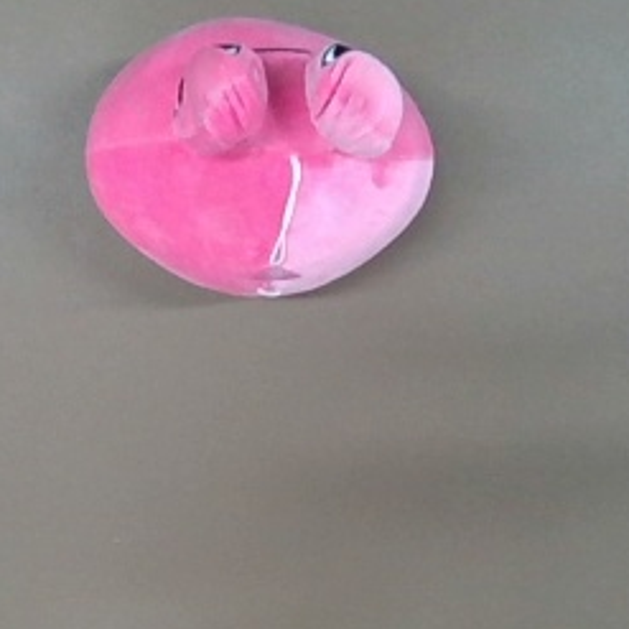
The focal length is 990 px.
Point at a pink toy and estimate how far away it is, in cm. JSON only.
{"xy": [255, 169], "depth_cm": 48.9}
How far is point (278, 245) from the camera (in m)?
0.51
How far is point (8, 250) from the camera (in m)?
0.63
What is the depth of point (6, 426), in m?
0.64
